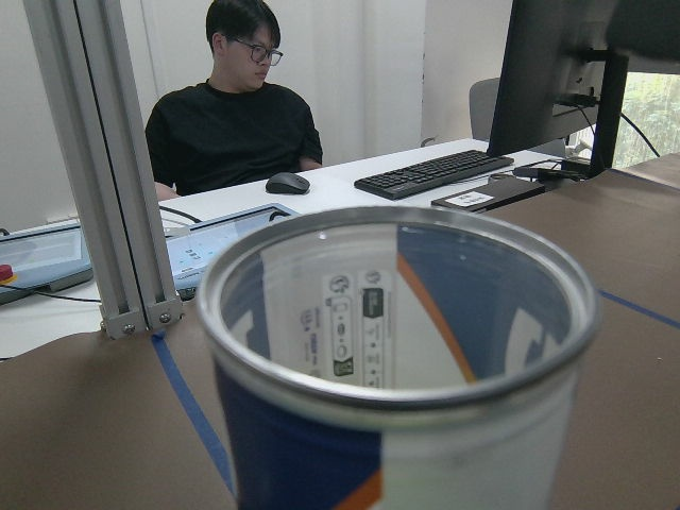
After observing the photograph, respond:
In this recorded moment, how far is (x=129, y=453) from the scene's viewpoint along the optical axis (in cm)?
33.0

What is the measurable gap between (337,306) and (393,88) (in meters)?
2.267

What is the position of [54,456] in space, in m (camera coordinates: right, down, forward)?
(-0.191, 0.134, 0.329)

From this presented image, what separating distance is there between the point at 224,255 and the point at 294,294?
3.1cm

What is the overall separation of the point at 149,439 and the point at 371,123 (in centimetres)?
229.2

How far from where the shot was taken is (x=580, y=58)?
37.25 inches

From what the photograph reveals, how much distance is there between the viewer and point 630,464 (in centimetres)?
30.8

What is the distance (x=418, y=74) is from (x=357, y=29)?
15.39 inches

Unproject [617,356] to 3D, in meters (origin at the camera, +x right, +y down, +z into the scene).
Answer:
(0.229, 0.082, 0.406)

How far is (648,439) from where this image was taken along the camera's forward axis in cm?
32.6

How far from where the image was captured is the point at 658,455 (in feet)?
1.027

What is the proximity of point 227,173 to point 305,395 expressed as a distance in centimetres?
137.6

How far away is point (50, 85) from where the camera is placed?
359 mm

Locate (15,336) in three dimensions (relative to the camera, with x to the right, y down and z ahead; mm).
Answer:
(-429, 105, 649)

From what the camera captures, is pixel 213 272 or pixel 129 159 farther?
pixel 129 159

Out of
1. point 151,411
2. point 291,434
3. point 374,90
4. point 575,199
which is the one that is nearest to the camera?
point 291,434

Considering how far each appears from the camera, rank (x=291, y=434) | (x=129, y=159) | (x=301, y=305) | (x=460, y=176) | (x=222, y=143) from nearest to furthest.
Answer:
(x=291, y=434)
(x=301, y=305)
(x=129, y=159)
(x=460, y=176)
(x=222, y=143)

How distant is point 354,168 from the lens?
1.337 meters

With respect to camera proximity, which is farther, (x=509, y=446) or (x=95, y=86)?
(x=95, y=86)

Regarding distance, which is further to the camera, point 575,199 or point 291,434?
point 575,199

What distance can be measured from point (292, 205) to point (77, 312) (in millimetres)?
506

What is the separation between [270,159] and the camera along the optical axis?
4.860ft

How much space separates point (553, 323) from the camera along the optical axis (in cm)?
19.1
